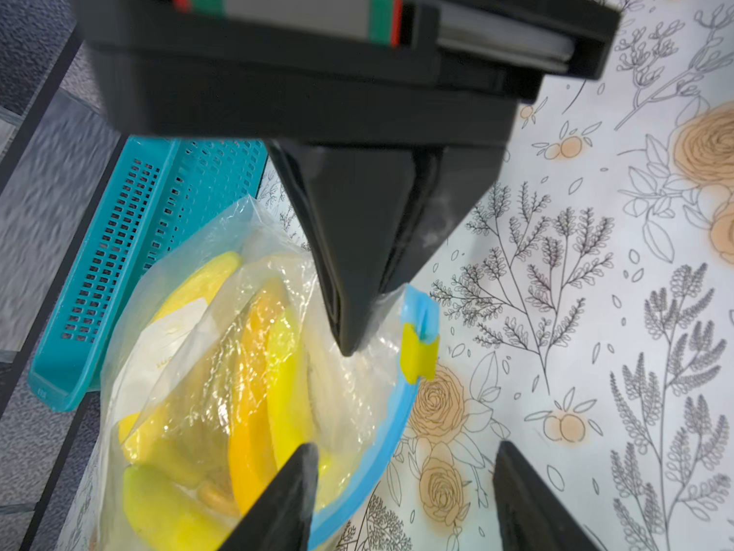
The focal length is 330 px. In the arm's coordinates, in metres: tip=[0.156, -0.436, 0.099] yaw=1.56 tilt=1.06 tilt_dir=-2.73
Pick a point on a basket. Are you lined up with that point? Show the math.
Basket: pixel (176, 181)
Spot straight below the gripper: (506, 450)
Offset right in the image ≈ -0.257 m
Offset up in the image ≈ 0.216 m
Image right, in the arm's axes = (cos(yaw), sin(yaw)) = (cos(1.56), sin(1.56)) = (0.011, 1.000)
Image up, in the arm's axes = (-sin(yaw), cos(yaw)) = (-1.000, 0.011)
Move = offset right × image right + offset up × image up = -0.257 × (0.011, 1.000) + 0.216 × (-1.000, 0.011) = (-0.219, -0.255) m
Target = tip + move = (0.156, -0.436) + (-0.219, -0.255) = (-0.063, -0.691) m
Distance to move = √((-0.219)² + (-0.255)²) = 0.336 m
Lined up (within 0.02 m)? 0.336 ≥ 0.02, so no
